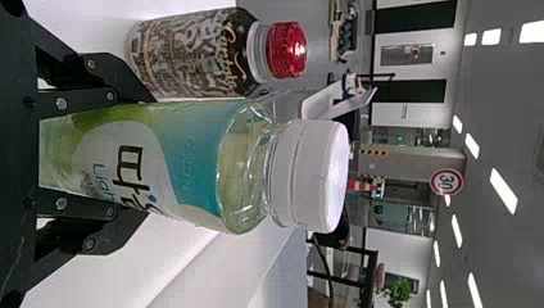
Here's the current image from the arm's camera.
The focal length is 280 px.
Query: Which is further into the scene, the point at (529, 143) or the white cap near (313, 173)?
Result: point at (529, 143)
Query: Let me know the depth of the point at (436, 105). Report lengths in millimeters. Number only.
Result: 8085
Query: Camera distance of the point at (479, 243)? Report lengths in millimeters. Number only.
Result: 5343
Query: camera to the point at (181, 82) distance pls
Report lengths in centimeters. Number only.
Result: 20.9
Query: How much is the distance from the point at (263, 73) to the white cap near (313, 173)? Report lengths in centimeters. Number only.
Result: 12.6
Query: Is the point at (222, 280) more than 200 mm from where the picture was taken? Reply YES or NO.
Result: YES
